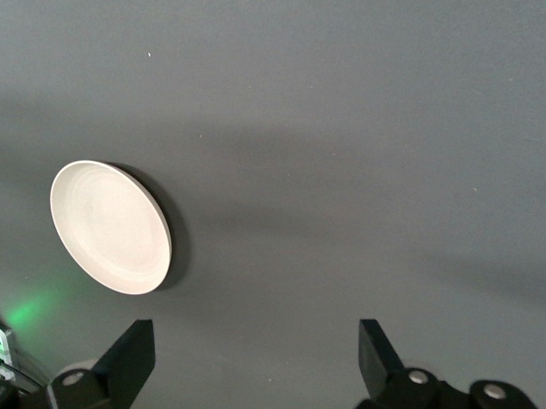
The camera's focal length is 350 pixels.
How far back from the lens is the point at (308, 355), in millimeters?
approx. 456 millimeters
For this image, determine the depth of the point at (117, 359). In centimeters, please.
approx. 11.7 centimeters
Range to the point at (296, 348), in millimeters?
approx. 458 millimeters
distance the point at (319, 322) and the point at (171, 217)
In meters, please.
approx. 0.229 meters
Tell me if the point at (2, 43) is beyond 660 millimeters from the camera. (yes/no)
no
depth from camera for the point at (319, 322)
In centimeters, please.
approx. 43.0 centimeters
